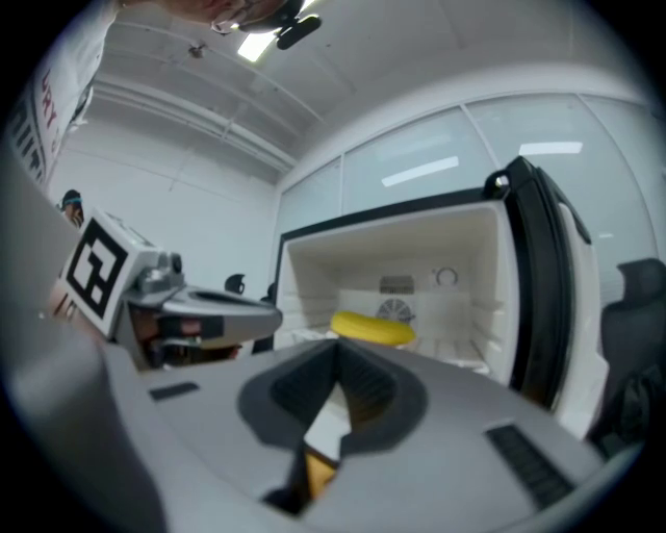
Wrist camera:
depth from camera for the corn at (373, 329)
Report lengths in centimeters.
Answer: 24.4 centimeters from the camera.
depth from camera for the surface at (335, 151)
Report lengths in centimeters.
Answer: 135.6 centimeters from the camera.
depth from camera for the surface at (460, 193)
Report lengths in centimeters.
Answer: 14.4 centimeters from the camera.
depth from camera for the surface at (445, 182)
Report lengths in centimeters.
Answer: 69.0 centimeters from the camera.
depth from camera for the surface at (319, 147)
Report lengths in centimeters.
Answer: 157.3 centimeters from the camera.
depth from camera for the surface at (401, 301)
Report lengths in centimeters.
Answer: 35.0 centimeters from the camera.
